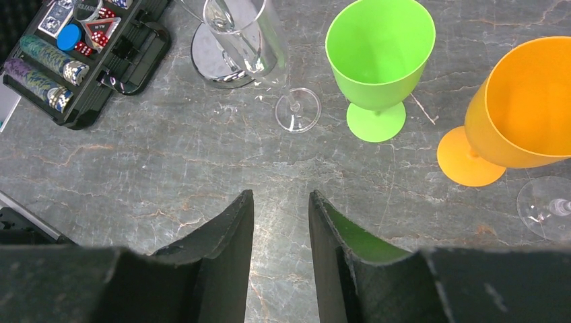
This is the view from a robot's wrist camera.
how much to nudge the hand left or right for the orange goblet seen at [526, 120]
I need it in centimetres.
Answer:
Right: 21.8 centimetres
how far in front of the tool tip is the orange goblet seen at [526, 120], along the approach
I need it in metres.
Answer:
Around 0.111 metres
